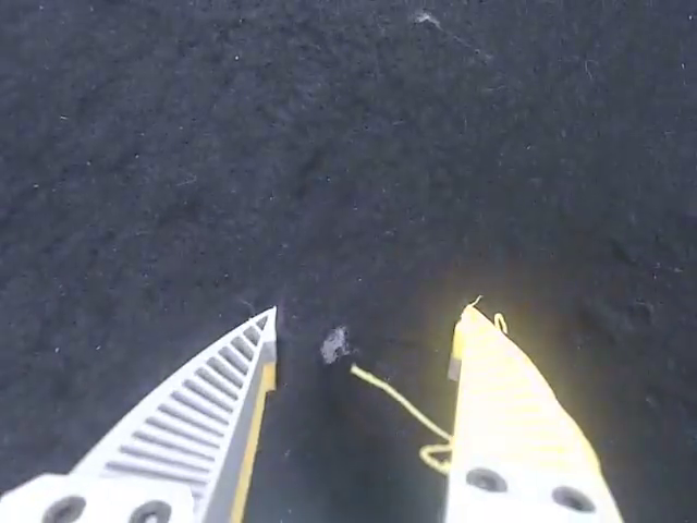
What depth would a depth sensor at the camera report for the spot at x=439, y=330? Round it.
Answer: 19 centimetres
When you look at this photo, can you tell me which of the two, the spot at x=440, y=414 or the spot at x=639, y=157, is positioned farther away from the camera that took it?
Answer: the spot at x=639, y=157
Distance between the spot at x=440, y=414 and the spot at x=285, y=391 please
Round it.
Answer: 6 centimetres
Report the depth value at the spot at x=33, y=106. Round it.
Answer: 18 centimetres
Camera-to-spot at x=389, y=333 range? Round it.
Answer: 18 centimetres
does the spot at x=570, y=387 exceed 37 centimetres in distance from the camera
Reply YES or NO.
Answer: NO
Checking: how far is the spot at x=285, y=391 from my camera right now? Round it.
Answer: 17 centimetres
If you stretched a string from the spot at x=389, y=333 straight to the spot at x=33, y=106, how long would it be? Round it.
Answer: 15 centimetres
